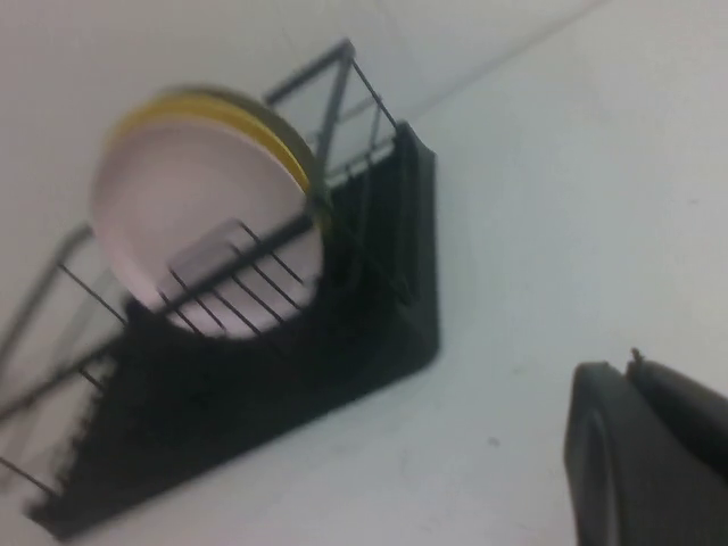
| the spot at 138,220 distance from lens | 56cm |
| which farther the spot at 305,39 or the spot at 677,130 | the spot at 305,39 |
| z offset the spot at 445,240 from the spot at 332,325 | 8cm |
| est. distance the spot at 677,130 to the spot at 445,240 | 18cm |
| true distance the spot at 222,201 to the spot at 138,220 | 7cm |
| how much farther the spot at 222,201 is than the spot at 675,489 | 47cm |
